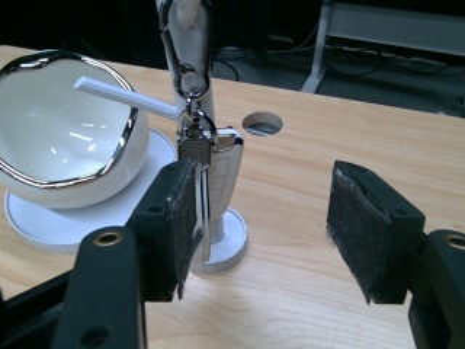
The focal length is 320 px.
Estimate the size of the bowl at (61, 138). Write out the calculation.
Physical size ≈ 13.0 cm
Edge pixels: (1, 69), (119, 188)
Apparent size = √((119 − 1)² + (188 − 69)²) = 168 px
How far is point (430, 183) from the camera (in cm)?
31.0
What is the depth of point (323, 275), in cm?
24.9
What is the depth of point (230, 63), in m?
1.832
